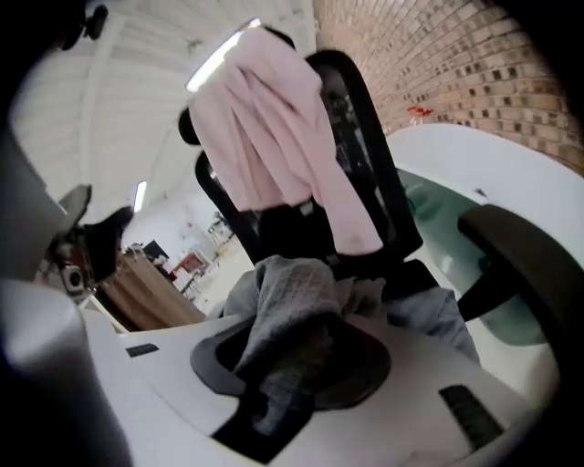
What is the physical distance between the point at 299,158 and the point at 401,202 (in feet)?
0.716

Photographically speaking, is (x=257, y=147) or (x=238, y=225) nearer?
(x=257, y=147)

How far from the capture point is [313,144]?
0.645ft

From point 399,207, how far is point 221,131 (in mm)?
390

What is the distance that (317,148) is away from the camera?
199 millimetres

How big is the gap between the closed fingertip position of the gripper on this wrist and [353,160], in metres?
0.244

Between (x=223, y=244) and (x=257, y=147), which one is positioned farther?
(x=223, y=244)

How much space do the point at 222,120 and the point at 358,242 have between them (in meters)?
0.358

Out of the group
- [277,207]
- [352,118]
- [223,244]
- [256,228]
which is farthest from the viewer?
[223,244]

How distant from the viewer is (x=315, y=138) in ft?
0.638

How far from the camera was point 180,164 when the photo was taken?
3.159 m

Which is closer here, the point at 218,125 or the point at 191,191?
the point at 218,125

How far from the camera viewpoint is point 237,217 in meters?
0.376

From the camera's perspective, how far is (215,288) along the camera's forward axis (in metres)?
2.747

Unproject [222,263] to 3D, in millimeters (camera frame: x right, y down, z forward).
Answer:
(-2113, 820, 3694)

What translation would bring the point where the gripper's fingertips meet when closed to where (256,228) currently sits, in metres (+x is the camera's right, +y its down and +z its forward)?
(-0.094, -0.071, 0.252)

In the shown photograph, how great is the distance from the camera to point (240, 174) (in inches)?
10.09

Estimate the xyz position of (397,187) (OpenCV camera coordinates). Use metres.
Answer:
(0.200, -0.093, 0.224)

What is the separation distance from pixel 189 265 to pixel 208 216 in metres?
2.802

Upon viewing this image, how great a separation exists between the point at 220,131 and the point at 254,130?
0.267 feet

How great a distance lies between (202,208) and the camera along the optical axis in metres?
4.833

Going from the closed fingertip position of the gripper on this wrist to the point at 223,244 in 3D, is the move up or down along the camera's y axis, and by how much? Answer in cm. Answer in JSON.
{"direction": "down", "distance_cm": 30.1}

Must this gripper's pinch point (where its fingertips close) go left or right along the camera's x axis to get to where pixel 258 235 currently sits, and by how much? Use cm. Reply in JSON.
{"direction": "left", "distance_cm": 9.0}

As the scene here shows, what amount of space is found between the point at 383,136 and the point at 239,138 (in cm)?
26.8

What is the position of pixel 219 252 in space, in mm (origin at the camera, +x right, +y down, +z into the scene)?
(-2609, 596, 4400)

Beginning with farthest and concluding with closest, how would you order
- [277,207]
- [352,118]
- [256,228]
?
1. [256,228]
2. [277,207]
3. [352,118]

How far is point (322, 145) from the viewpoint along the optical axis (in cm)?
19.8
